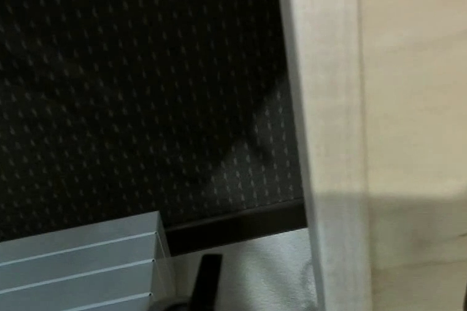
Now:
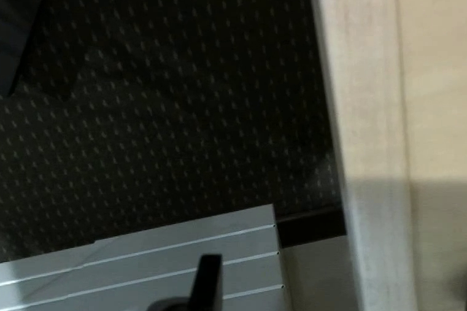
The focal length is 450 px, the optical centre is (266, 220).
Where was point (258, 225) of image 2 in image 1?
[139, 232]
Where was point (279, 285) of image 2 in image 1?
[148, 292]
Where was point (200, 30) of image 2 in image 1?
[86, 33]
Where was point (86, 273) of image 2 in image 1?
out of view
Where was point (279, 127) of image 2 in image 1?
[173, 134]
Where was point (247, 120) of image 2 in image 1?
[140, 126]
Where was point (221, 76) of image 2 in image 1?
[110, 81]
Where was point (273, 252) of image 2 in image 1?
[148, 259]
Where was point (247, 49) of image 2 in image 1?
[136, 54]
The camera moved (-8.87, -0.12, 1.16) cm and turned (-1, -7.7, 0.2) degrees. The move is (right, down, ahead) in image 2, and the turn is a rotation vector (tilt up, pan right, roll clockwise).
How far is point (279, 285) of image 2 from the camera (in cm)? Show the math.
Match in image 1: (148, 292)
Lens distortion: small
Corrected for the turn = (148, 292) rotated by (1, 7.7, -0.2) degrees = (211, 283)
Shift in x = 211 − 279 = -68 px
Pixels from centre = 211 − 266 = -55 px
Depth = (focal length × move right − pixels from centre × move ahead) / shift = (450 × (-8.87) − (-55) × 1.16) / (-68) = (-3991.5 − (-63.8)) / (-68) = -3927.7 / (-68) = 57.8 cm
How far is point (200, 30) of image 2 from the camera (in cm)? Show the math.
Match in image 1: (86, 33)
Lens distortion: small
Corrected for the turn = (86, 33) rotated by (1, 7.7, -0.2) degrees = (151, 33)
Shift in x = 151 − 200 = -49 px
Pixels from centre = 151 − 266 = -115 px
Depth = (focal length × move right − pixels from centre × move ahead) / shift = (450 × (-8.87) − (-115) × 1.16) / (-49) = (-3991.5 − (-133.4)) / (-49) = -3858.1 / (-49) = 78.7 cm
